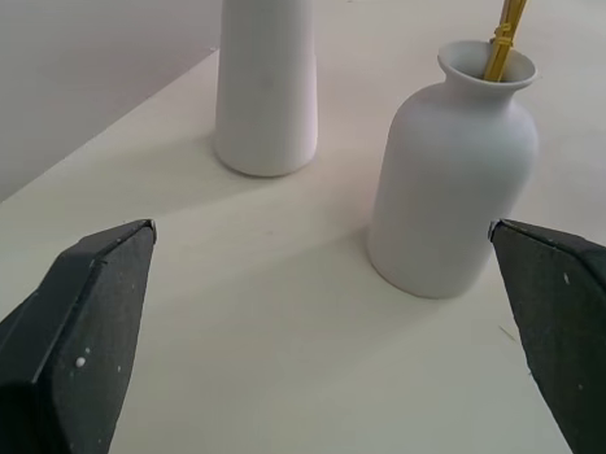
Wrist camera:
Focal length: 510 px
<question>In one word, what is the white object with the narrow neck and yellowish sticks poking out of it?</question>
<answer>Vase</answer>
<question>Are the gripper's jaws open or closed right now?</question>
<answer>The gripper is open.</answer>
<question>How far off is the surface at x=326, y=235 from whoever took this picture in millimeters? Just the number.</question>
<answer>350</answer>
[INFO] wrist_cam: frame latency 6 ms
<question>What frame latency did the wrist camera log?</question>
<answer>The logged frame latency was 6 ms.</answer>
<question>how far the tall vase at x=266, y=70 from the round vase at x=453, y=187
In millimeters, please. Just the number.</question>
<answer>146</answer>
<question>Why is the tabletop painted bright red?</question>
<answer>It isn't red; it's whitish.</answer>
